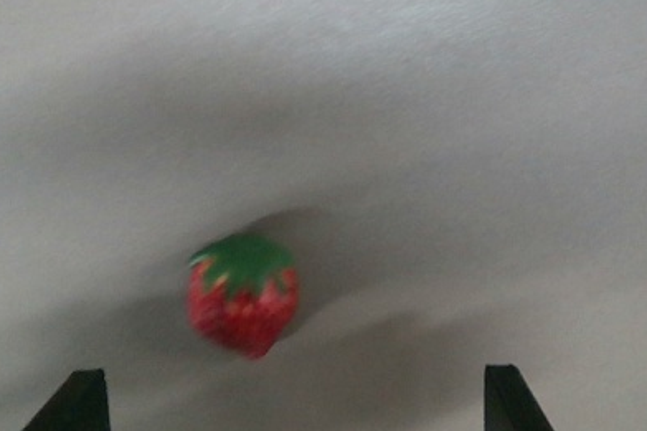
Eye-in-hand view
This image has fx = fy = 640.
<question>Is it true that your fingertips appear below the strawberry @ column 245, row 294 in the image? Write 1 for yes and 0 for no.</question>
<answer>1</answer>
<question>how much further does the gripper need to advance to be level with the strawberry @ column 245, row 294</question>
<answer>About 1.2 cm</answer>
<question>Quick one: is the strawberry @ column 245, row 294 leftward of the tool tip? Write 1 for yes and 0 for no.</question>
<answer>1</answer>
